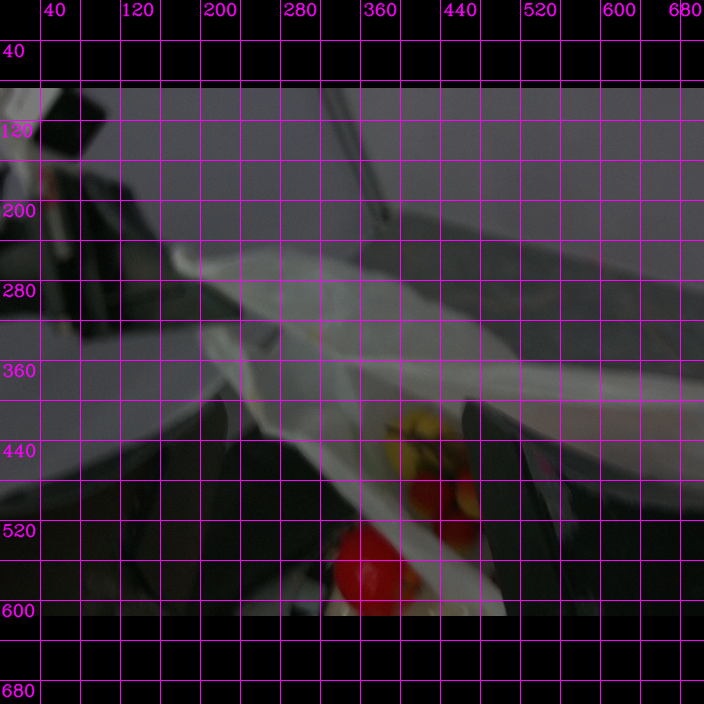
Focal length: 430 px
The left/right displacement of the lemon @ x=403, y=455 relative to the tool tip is 5.1 cm right.
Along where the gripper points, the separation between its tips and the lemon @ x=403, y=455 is 10.1 cm.
